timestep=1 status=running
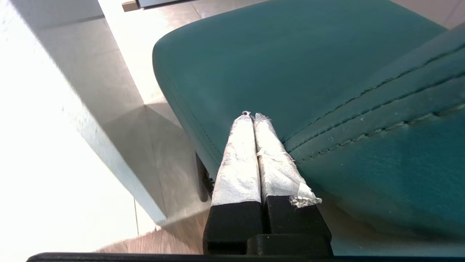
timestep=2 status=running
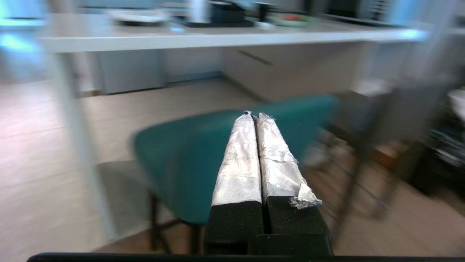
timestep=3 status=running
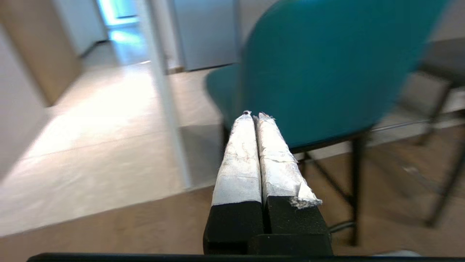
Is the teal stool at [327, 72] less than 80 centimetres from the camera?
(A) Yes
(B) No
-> (A) Yes
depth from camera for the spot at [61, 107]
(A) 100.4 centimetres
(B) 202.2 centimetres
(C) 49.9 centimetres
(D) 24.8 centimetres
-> (B) 202.2 centimetres
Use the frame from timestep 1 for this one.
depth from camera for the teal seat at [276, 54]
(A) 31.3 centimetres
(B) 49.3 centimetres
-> (A) 31.3 centimetres
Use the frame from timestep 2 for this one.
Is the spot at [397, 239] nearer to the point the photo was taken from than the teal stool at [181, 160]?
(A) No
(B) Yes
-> (A) No
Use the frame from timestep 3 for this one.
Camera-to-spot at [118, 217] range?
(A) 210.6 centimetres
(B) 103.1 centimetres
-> (B) 103.1 centimetres
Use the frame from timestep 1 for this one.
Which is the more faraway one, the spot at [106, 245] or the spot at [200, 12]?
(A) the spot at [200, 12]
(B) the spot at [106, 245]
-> (A) the spot at [200, 12]
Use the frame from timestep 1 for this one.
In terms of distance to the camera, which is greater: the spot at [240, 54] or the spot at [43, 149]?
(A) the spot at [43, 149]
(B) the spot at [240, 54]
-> (A) the spot at [43, 149]
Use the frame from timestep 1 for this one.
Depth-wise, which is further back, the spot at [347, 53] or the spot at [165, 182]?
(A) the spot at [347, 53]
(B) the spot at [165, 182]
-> (B) the spot at [165, 182]
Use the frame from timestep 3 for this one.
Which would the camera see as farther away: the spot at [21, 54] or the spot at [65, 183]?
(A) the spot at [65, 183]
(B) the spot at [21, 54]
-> (B) the spot at [21, 54]
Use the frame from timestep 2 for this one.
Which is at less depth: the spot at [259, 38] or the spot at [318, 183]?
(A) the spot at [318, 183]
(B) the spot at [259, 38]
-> (B) the spot at [259, 38]
